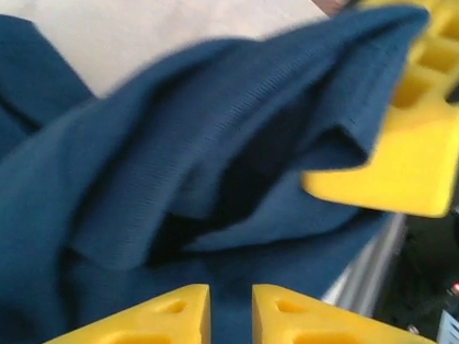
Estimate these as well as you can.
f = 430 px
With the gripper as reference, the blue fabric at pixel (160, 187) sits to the left.
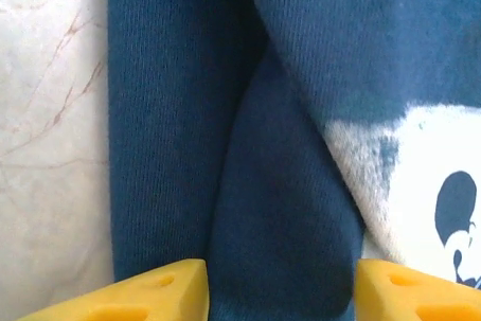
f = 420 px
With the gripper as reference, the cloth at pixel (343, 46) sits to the right.
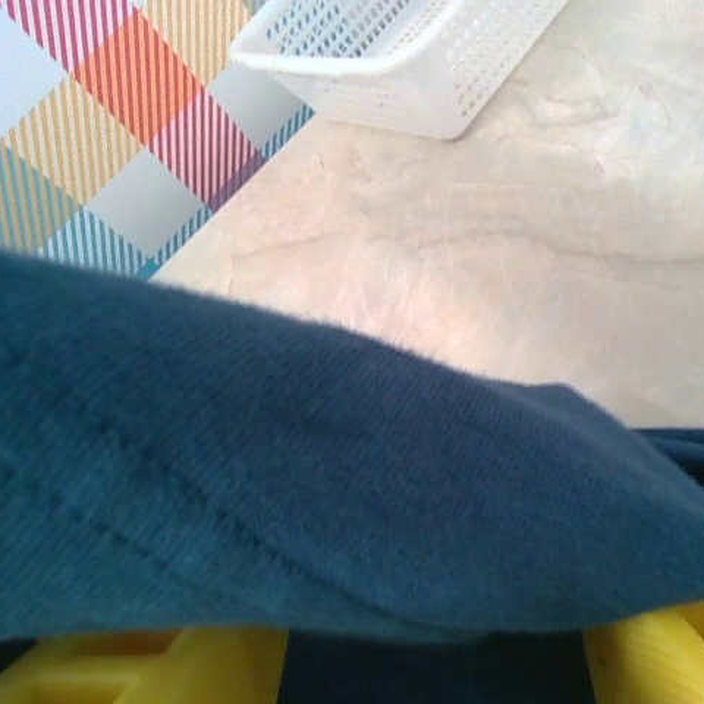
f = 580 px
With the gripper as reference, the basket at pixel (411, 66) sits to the left.
